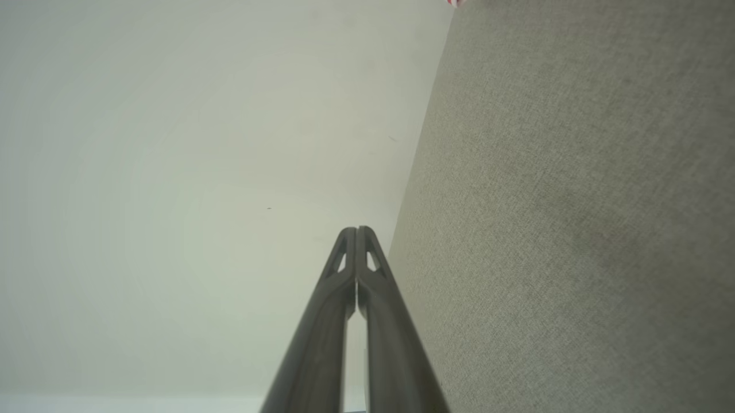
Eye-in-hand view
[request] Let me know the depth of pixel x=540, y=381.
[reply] About 0.169 metres.
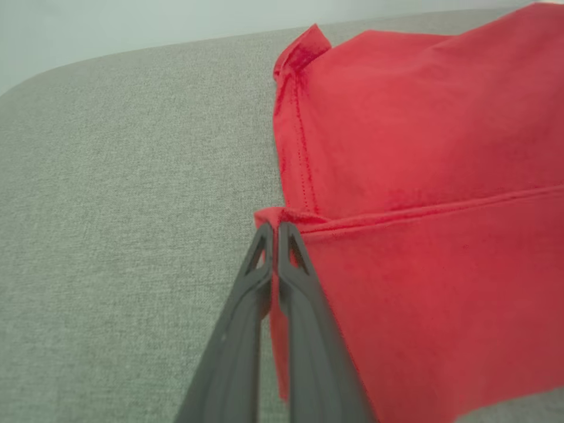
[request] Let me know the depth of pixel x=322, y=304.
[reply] About 0.072 metres.
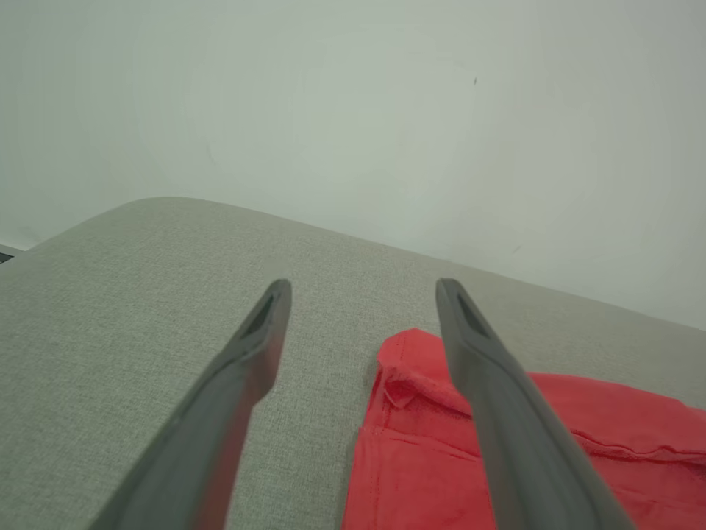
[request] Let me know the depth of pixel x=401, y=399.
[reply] About 0.238 metres.
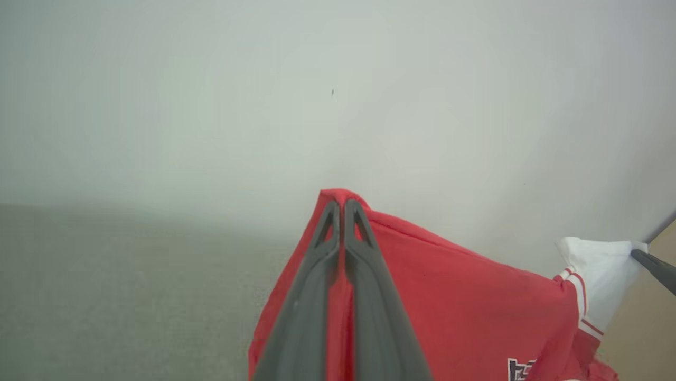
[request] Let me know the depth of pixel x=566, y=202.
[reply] About 0.624 metres.
